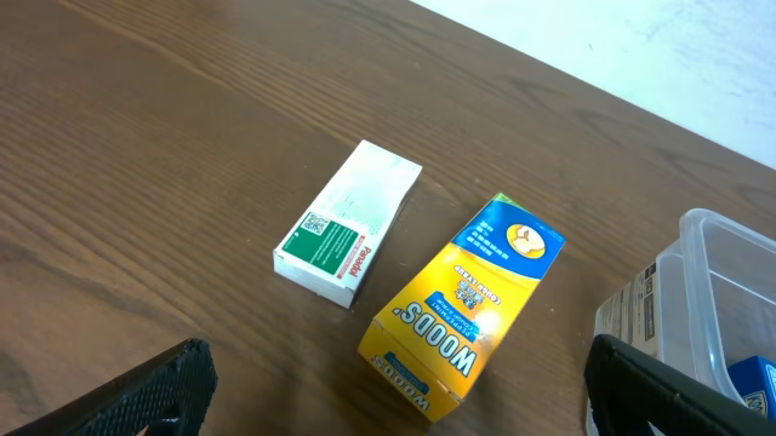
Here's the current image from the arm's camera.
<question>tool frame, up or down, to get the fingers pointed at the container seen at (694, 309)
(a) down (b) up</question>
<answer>a</answer>
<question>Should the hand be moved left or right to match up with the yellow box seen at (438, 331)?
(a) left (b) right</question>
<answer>b</answer>
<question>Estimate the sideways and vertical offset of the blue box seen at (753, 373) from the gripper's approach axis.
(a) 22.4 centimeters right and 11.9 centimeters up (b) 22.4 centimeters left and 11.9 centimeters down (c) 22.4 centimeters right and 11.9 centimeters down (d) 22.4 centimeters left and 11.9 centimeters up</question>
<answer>c</answer>
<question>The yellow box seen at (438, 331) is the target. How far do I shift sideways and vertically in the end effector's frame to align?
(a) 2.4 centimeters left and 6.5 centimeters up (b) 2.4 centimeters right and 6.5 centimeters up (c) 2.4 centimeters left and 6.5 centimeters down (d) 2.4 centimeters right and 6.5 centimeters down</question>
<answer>d</answer>
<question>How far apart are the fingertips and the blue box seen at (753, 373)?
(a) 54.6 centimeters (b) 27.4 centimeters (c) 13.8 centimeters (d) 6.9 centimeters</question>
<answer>b</answer>
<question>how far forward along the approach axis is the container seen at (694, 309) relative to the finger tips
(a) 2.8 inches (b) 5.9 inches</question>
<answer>a</answer>
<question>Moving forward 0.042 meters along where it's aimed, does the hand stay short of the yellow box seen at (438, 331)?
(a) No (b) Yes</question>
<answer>b</answer>
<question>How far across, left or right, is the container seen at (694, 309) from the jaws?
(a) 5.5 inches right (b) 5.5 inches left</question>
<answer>a</answer>
